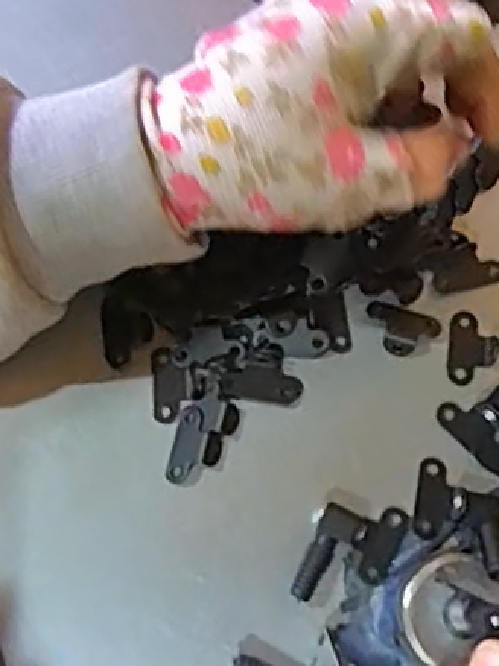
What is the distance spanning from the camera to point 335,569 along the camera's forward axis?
31.7 cm

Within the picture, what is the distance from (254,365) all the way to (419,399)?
0.06 meters

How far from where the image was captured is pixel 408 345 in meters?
0.34

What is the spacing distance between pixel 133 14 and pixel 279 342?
0.554ft

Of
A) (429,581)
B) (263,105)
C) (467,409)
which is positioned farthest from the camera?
(467,409)

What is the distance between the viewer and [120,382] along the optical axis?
1.086 ft

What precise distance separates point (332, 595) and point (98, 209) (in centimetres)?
16.2

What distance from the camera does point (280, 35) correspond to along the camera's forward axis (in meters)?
0.26

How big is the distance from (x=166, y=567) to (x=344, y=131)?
0.17 m

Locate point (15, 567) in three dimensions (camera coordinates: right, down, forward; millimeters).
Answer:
(-86, 86, 312)

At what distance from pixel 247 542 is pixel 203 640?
38 millimetres

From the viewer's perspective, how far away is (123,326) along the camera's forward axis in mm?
332

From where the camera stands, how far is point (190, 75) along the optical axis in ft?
0.90

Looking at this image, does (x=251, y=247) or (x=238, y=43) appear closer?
(x=238, y=43)

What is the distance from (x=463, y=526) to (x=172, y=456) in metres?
0.11

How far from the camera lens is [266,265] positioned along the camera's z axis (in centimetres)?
33.8

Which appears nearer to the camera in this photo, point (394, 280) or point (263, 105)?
point (263, 105)

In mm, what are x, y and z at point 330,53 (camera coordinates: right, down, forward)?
(24, -82, 252)

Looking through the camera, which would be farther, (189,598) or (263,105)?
(189,598)

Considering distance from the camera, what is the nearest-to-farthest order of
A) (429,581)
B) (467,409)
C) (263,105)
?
(263,105) < (429,581) < (467,409)

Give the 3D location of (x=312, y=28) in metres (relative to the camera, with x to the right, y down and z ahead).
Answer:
(0.019, -0.092, 0.256)

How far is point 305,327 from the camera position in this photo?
332 millimetres

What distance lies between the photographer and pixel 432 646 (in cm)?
29.9
